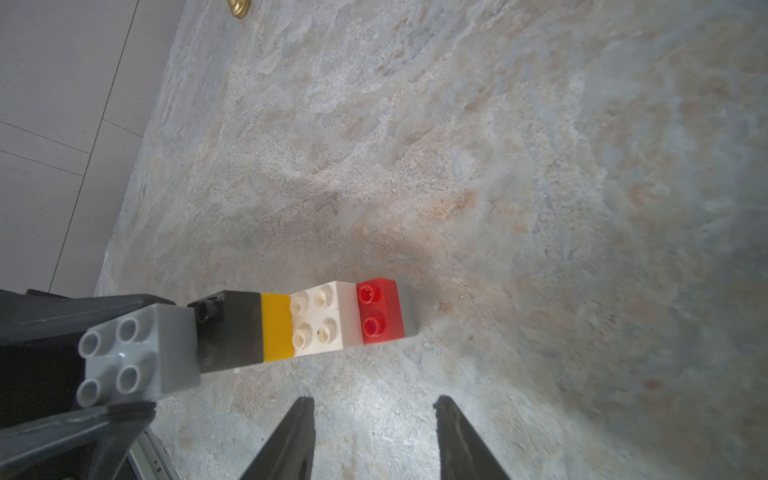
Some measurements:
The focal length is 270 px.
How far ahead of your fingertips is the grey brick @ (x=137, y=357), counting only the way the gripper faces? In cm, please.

1.7cm ahead.

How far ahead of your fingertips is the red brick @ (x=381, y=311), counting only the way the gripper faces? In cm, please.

5.5cm ahead.

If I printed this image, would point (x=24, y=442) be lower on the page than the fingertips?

Yes.

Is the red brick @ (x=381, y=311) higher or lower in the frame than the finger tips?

In the frame, the red brick @ (x=381, y=311) appears higher than the finger tips.

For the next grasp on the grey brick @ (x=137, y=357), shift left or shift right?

Going by the photo, left.

